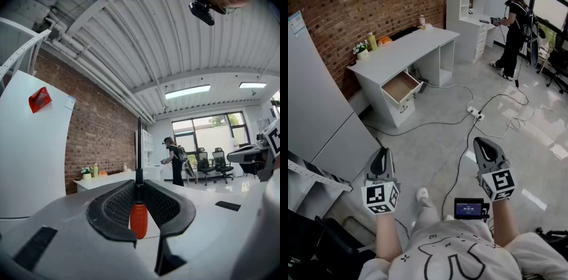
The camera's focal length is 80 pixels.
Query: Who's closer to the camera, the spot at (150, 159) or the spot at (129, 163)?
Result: the spot at (129, 163)
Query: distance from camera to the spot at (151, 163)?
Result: 3.27 metres
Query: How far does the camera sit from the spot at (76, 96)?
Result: 1.04 metres
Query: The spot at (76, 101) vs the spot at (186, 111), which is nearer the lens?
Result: the spot at (76, 101)
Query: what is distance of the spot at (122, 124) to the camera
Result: 2.17 metres
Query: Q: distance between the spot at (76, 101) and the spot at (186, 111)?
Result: 3.71 metres
